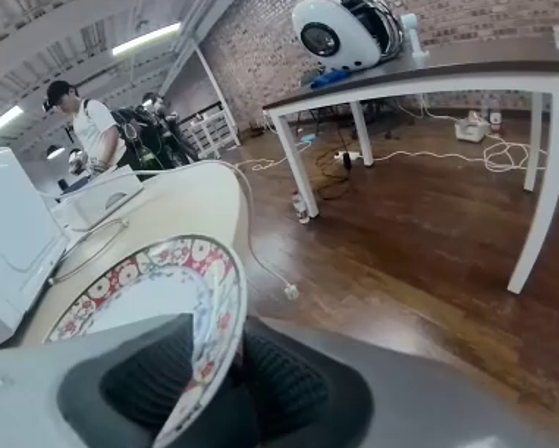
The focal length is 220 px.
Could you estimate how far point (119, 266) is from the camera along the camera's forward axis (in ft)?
0.546

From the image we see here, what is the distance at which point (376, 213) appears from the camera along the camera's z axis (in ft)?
4.085

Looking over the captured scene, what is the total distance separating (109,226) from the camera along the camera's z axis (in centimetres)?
34.7

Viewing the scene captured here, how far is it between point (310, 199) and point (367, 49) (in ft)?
2.688

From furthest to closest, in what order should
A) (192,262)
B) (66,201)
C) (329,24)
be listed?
(329,24)
(66,201)
(192,262)

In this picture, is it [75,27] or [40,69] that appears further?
[40,69]

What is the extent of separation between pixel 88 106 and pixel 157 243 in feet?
5.532

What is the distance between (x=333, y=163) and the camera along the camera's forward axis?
190.9 centimetres

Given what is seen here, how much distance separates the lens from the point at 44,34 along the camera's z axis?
39.98 inches

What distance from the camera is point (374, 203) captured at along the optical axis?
131.4 centimetres

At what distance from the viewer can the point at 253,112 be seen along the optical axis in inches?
159.43

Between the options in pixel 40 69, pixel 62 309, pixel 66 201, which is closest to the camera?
pixel 62 309

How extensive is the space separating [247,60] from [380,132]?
265.1 cm

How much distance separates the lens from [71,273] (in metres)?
0.225

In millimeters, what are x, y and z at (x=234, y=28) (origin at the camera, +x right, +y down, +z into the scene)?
(-553, -3207, 2867)

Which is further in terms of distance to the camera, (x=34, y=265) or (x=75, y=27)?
(x=75, y=27)

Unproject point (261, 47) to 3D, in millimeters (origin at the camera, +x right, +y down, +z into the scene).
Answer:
(-125, -2677, 2863)

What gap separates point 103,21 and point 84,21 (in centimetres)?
90.7

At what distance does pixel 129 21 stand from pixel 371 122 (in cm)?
389.1

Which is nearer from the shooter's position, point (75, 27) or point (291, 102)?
point (291, 102)

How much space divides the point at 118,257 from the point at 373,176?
5.257 feet

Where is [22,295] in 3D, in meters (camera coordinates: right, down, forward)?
(-0.288, 0.094, 0.143)

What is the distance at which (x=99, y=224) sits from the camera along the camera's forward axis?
40.9cm
